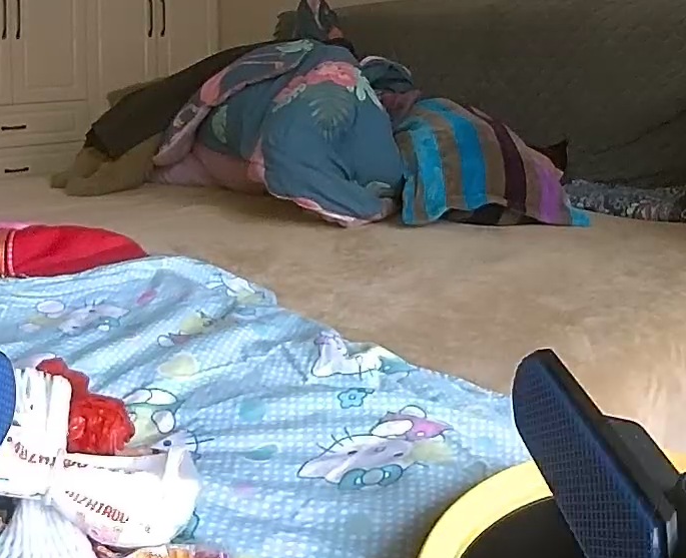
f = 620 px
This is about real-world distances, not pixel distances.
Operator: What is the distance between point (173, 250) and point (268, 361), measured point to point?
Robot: The direct distance between point (173, 250) and point (268, 361) works out to 577 millimeters.
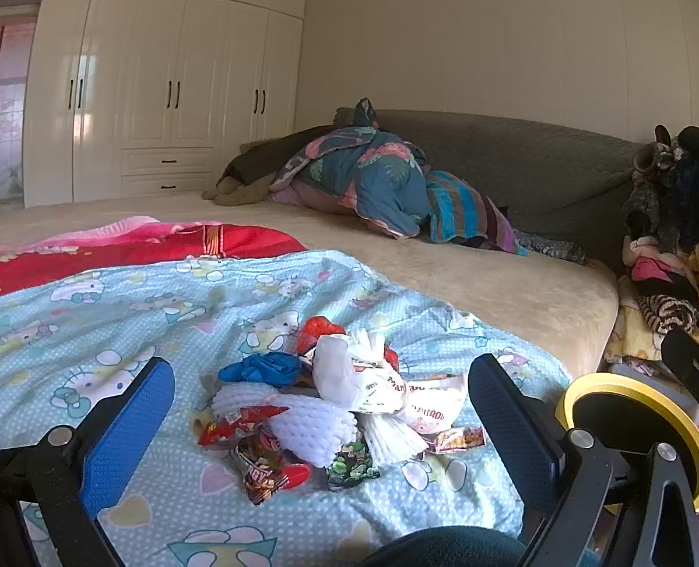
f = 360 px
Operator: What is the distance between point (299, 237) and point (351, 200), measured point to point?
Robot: The direct distance between point (299, 237) and point (351, 200) works out to 225 millimeters.
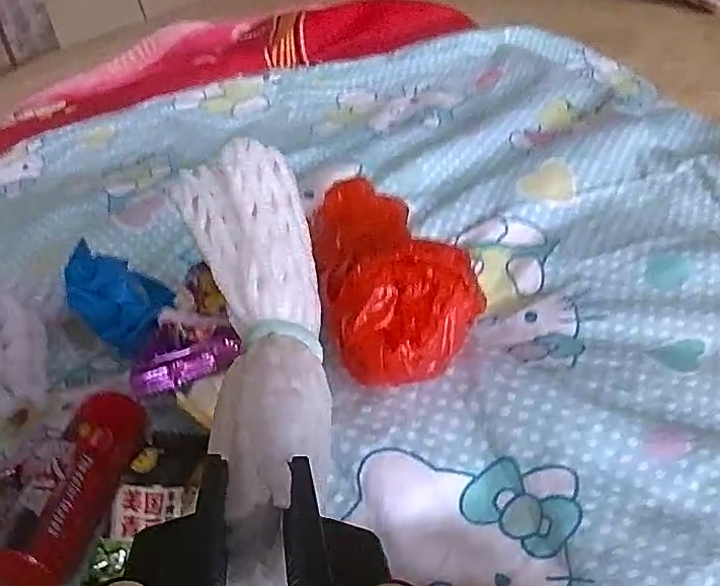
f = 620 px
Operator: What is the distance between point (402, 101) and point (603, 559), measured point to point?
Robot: The direct distance between point (402, 101) and point (603, 559) works out to 426 millimeters.
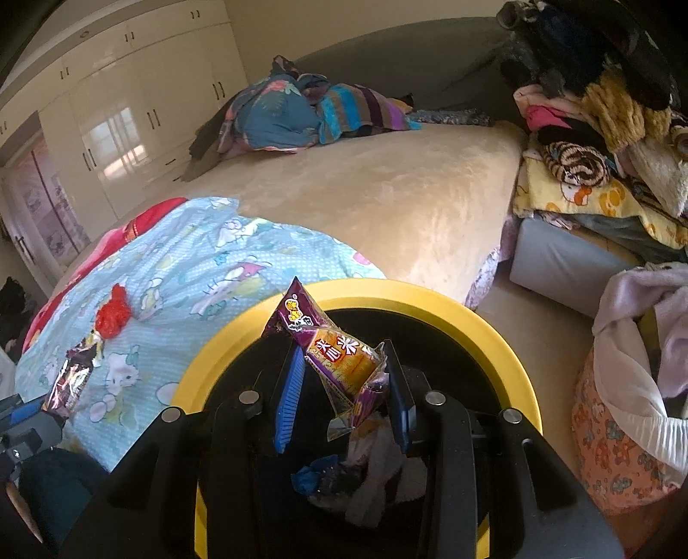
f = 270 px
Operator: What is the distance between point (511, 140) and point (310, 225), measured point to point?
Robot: The direct distance between point (511, 140) and point (310, 225) works out to 784 millimeters.
